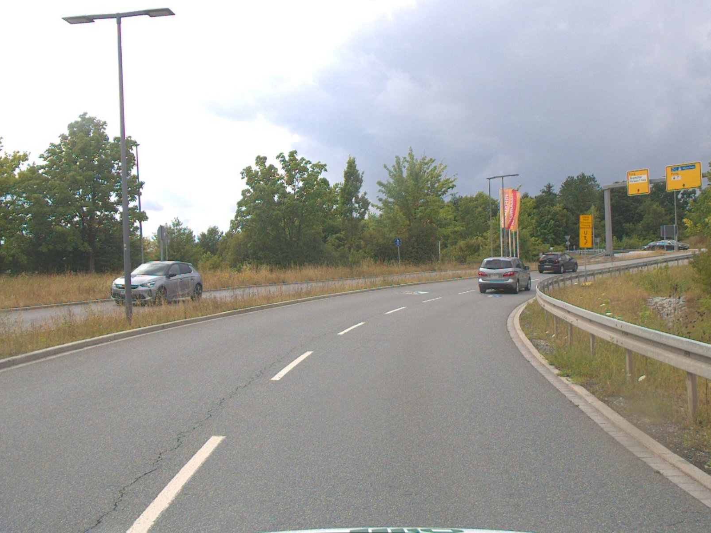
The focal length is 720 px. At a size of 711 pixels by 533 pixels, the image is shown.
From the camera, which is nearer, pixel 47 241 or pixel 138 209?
pixel 47 241

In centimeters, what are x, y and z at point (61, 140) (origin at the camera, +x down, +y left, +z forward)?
(-741, 1818, 4461)

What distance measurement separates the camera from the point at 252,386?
29.1 feet

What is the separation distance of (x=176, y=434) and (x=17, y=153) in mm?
43075

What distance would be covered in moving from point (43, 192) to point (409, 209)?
32217mm

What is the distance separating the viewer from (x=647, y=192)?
6280 centimetres

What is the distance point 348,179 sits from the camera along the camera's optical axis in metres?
49.0

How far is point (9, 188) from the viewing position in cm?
4273

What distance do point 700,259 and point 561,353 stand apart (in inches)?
853

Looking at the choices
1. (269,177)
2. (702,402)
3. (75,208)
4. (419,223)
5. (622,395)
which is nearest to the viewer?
(702,402)

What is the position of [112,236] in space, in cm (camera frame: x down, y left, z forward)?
(-188, 1573, 4678)

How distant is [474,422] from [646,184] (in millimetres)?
61543

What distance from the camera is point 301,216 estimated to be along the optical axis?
53.4 m

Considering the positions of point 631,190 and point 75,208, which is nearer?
point 75,208

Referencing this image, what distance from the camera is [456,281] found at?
4168 cm

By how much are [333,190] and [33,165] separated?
23.8m

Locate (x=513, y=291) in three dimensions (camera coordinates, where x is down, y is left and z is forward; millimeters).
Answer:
(1049, -7023, 31845)

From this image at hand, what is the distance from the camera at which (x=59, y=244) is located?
43293 millimetres

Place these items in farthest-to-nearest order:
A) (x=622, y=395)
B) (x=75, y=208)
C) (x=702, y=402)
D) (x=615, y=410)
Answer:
(x=75, y=208) → (x=622, y=395) → (x=615, y=410) → (x=702, y=402)

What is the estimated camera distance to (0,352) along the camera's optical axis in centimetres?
1053

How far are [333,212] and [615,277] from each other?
27.5 meters

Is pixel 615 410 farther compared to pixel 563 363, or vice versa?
pixel 563 363

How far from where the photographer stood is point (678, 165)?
60723mm
